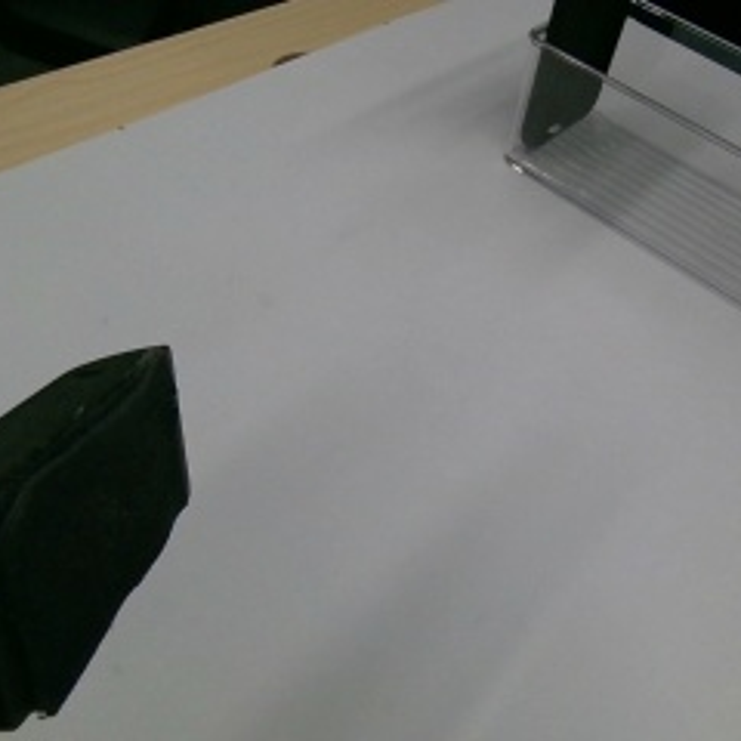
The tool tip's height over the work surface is 140 mm.
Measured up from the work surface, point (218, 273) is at 0 mm.
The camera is 226 mm above the work surface.
